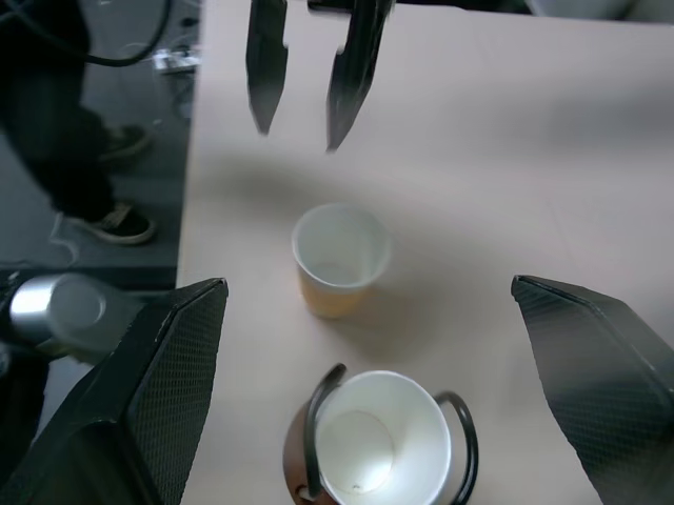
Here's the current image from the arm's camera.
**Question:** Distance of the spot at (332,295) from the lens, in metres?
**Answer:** Around 0.316m

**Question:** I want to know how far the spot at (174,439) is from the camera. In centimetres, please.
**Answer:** Around 6.9cm

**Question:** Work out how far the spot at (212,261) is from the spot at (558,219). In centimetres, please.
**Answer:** Around 37.2cm

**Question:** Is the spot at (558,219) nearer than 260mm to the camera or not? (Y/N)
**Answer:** N

